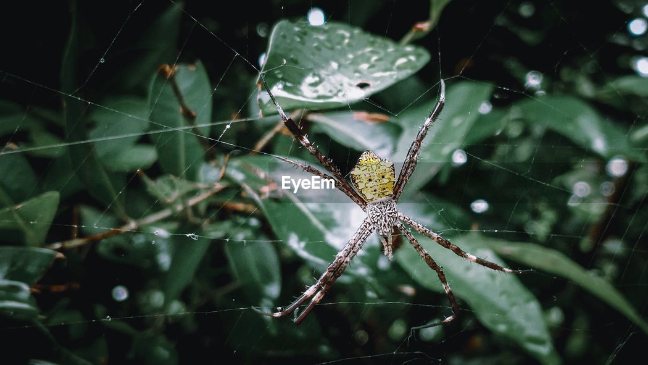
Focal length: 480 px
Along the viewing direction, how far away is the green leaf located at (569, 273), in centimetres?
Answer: 11.7
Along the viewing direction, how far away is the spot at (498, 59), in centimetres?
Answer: 14.2
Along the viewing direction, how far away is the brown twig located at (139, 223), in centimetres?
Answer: 11.3
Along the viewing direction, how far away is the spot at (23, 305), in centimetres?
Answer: 9.8
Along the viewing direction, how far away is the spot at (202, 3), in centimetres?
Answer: 12.4
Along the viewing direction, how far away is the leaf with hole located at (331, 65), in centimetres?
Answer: 10.8
